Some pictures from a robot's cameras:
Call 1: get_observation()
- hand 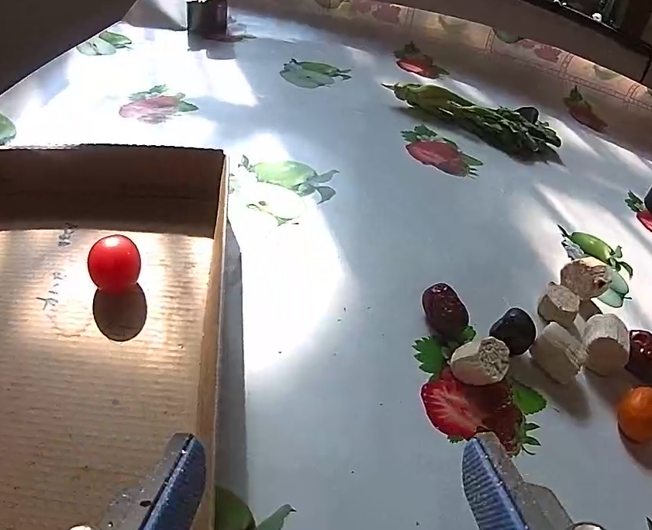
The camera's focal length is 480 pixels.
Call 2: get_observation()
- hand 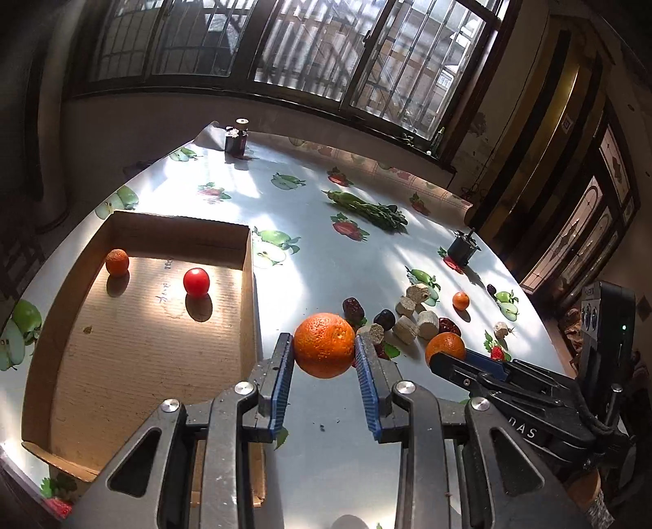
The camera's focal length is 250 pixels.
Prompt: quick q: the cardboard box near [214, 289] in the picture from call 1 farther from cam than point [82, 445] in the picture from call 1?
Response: Yes

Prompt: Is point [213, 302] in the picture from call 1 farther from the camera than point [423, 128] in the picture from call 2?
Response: No

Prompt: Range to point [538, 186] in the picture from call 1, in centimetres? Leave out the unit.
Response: 42.3

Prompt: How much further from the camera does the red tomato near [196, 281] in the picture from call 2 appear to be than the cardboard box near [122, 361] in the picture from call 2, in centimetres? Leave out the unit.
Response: 7.1

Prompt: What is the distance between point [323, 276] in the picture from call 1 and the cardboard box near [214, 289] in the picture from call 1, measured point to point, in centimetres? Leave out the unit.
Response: 7.8

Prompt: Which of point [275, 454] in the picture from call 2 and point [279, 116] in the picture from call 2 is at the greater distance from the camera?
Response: point [279, 116] in the picture from call 2

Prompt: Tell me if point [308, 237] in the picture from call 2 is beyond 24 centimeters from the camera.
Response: Yes

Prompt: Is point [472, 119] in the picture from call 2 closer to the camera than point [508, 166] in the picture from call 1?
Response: No

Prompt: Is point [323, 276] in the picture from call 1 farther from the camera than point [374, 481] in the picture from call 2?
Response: Yes

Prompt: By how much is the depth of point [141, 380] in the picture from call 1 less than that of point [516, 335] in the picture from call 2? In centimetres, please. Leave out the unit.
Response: 20.0

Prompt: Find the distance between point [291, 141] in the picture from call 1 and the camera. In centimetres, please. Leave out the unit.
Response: 39.2

